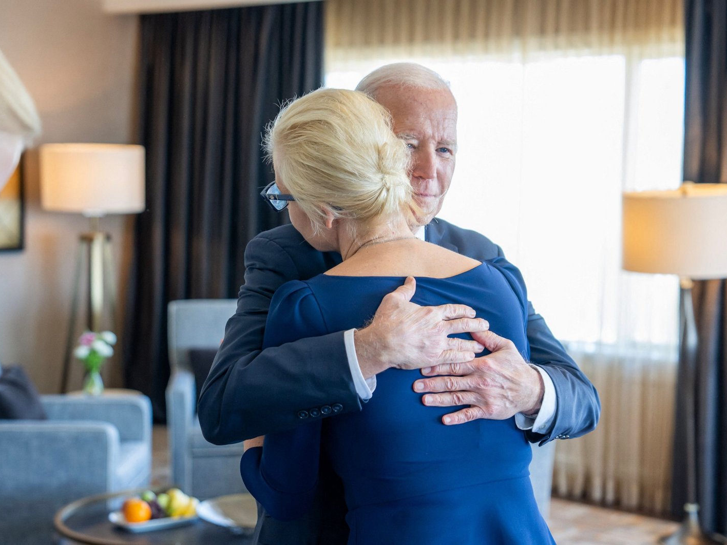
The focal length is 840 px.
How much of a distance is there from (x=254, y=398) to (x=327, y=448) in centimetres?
15

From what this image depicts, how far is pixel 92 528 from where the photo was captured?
3197 millimetres

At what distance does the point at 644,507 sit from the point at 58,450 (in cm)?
315

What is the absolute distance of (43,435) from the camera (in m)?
3.53

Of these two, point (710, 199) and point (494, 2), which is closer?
point (710, 199)

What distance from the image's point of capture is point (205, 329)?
16.8 feet

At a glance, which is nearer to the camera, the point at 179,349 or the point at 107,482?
the point at 107,482

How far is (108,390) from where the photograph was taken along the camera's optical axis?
217 inches

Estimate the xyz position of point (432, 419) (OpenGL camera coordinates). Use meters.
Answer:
(0.10, -0.21, -1.19)

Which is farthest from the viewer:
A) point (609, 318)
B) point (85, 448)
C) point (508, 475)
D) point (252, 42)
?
point (252, 42)

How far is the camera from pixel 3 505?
139 inches

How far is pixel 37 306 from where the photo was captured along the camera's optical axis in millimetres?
5530

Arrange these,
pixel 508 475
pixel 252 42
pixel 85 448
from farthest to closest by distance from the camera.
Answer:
pixel 252 42, pixel 85 448, pixel 508 475

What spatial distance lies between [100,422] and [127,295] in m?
1.99

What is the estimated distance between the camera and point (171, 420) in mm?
4365

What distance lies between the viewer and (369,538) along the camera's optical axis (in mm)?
1202

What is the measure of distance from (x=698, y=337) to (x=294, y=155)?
369 centimetres

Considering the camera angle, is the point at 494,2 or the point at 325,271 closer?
the point at 325,271

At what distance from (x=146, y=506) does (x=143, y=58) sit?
376 centimetres

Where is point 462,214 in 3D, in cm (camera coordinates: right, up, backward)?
(60, 35, -511)

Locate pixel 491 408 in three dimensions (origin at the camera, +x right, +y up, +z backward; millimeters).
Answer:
(186, -197, -1221)

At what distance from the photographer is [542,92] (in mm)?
4878

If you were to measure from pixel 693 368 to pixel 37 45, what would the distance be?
4.36m
